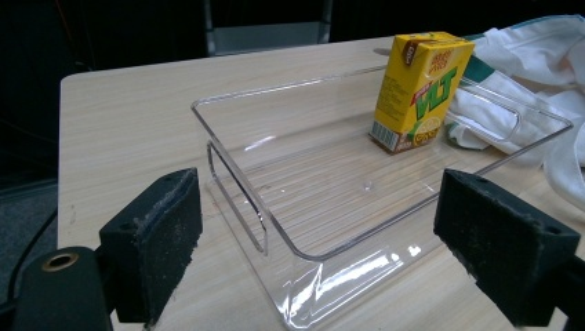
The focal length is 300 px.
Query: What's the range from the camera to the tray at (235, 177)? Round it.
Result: ~7 inches.
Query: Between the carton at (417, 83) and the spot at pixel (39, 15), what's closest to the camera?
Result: The carton at (417, 83).
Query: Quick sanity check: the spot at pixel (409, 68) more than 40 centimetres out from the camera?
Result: Nope.
